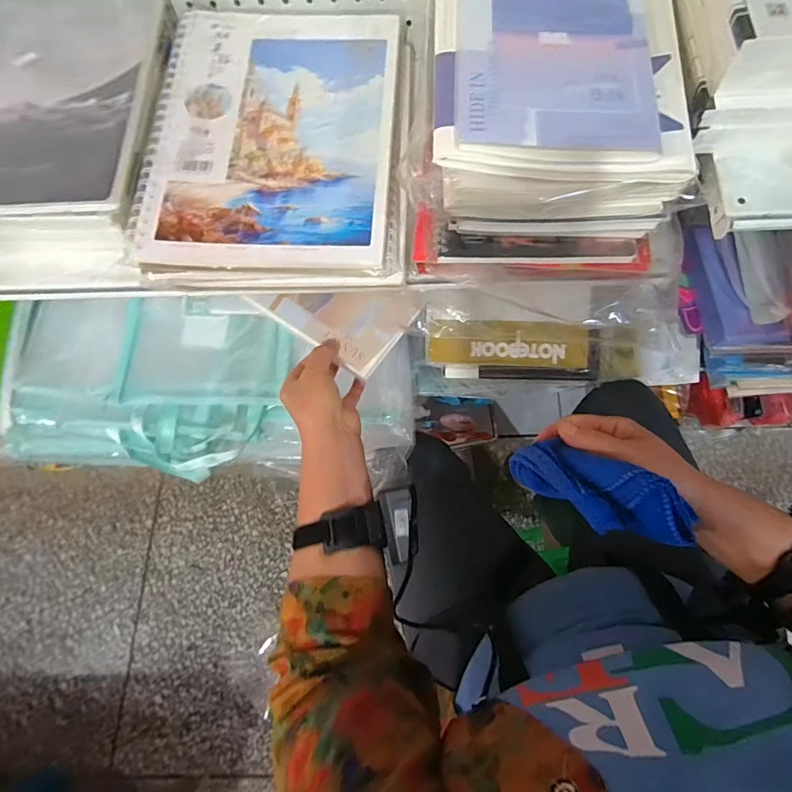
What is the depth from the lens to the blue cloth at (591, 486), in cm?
35.6
